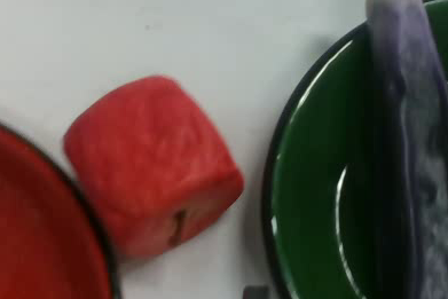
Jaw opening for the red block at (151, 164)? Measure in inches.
2.4
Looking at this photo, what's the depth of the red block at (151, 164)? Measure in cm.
27.9
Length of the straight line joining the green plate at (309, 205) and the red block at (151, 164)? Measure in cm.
7.6
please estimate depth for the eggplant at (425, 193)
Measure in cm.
28.5
